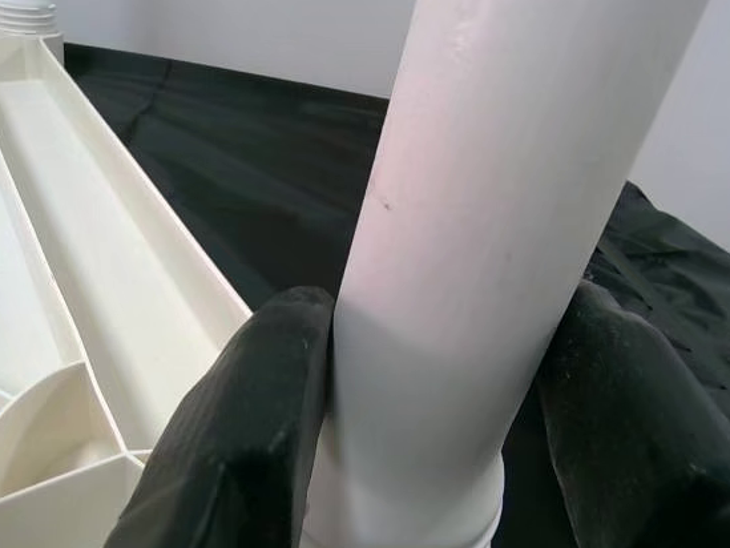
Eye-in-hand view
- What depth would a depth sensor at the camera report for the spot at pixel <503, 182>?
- Roughly 6.4 centimetres from the viewpoint.
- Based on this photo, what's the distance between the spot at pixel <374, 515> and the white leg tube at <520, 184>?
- Roughly 5.7 centimetres.
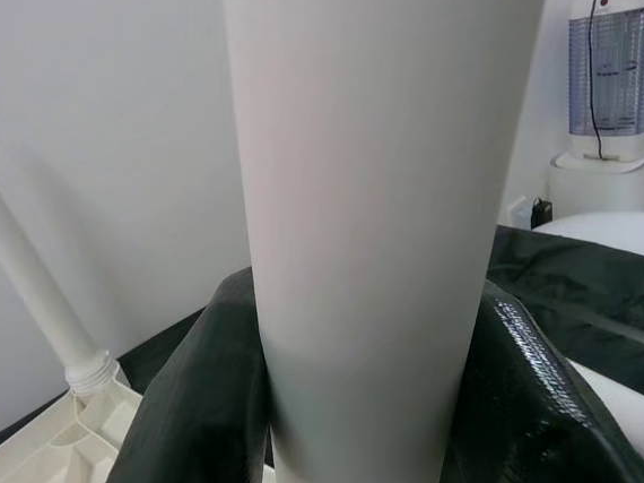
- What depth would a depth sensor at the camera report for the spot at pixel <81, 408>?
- Roughly 43.9 centimetres from the viewpoint.
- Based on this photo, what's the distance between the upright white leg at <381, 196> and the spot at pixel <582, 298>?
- Roughly 49.6 centimetres.
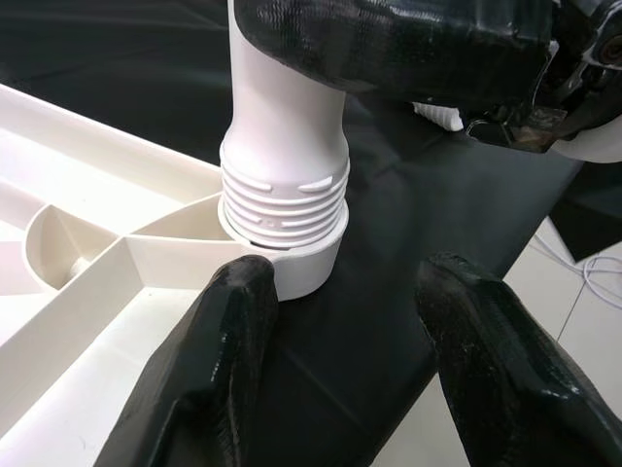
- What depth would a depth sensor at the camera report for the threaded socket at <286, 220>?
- Roughly 13.6 centimetres from the viewpoint.
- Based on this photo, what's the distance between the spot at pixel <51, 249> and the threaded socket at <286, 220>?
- Roughly 9.9 centimetres.
